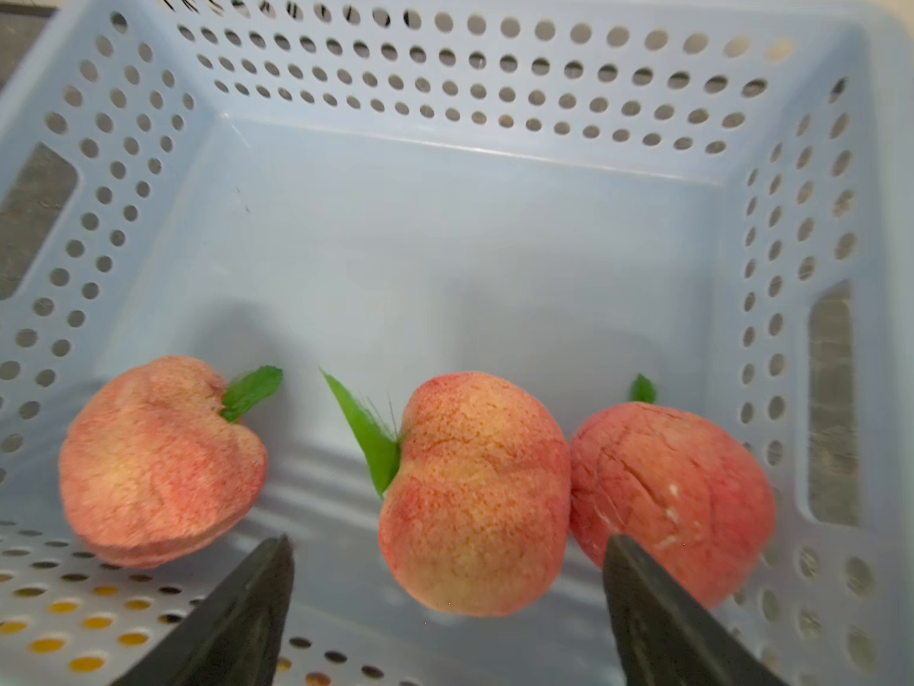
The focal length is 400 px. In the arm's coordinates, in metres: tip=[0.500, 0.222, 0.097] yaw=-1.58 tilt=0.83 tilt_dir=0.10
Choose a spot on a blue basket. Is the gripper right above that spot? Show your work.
Blue basket: at (557, 187)
Where the gripper would land: (458, 544)
Gap right in the image ~ 0.049 m
Gap up in the image ~ 0.158 m
Image right, in the arm's axes = (cos(yaw), sin(yaw)) = (cos(-1.58), sin(-1.58)) = (-0.009, -1.000)
Image up, in the arm's axes = (-sin(yaw), cos(yaw)) = (1.000, -0.009)
Move = gap right * image right + gap up * image up = 0.049 * (-0.009, -1.000) + 0.158 * (1.000, -0.009) = (0.158, -0.050) m
Target = tip + move = (0.500, 0.222) + (0.158, -0.050) = (0.658, 0.172) m
Distance to move = sqrt(0.158**2 + (-0.050)**2) = 0.166 m
Lined up (within 0.02 m)? 0.166 >= 0.02, so no
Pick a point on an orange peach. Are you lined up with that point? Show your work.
Orange peach: at (667, 484)
Where the gripper would land: (458, 544)
Gap right in the image ~ 0.062 m
Gap up in the image ~ 0.016 m
Image right, in the arm's axes = (cos(yaw), sin(yaw)) = (cos(-1.58), sin(-1.58)) = (-0.009, -1.000)
Image up, in the arm's axes = (-sin(yaw), cos(yaw)) = (1.000, -0.009)
Move = gap right * image right + gap up * image up = 0.062 * (-0.009, -1.000) + 0.016 * (1.000, -0.009) = (0.015, -0.062) m
Target = tip + move = (0.500, 0.222) + (0.015, -0.062) = (0.515, 0.160) m
Distance to move = sqrt(0.015**2 + (-0.062)**2) = 0.064 m
Lined up (within 0.02 m)? 0.064 >= 0.02, so no
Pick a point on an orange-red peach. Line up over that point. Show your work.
Orange-red peach: at (161, 469)
Where the gripper would land: (458, 544)
Gap right in the image ~ -0.104 m
Gap up in the image ~ 0.019 m
Image right, in the arm's axes = (cos(yaw), sin(yaw)) = (cos(-1.58), sin(-1.58)) = (-0.009, -1.000)
Image up, in the arm's axes = (-sin(yaw), cos(yaw)) = (1.000, -0.009)
Move = gap right * image right + gap up * image up = -0.104 * (-0.009, -1.000) + 0.019 * (1.000, -0.009) = (0.020, 0.104) m
Target = tip + move = (0.500, 0.222) + (0.020, 0.104) = (0.520, 0.326) m
Distance to move = sqrt(0.020**2 + 0.104**2) = 0.106 m
Lined up to begin with (within 0.02 m)? 0.106 >= 0.02, so no
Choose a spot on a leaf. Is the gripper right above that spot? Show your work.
Leaf: at (252, 387)
Where the gripper would land: (458, 544)
Gap right in the image ~ -0.101 m
Gap up in the image ~ 0.054 m
Image right, in the arm's axes = (cos(yaw), sin(yaw)) = (cos(-1.58), sin(-1.58)) = (-0.009, -1.000)
Image up, in the arm's axes = (-sin(yaw), cos(yaw)) = (1.000, -0.009)
Move = gap right * image right + gap up * image up = -0.101 * (-0.009, -1.000) + 0.054 * (1.000, -0.009) = (0.055, 0.101) m
Target = tip + move = (0.500, 0.222) + (0.055, 0.101) = (0.555, 0.323) m
Distance to move = sqrt(0.055**2 + 0.101**2) = 0.115 m
Lined up (within 0.02 m)? 0.115 >= 0.02, so no
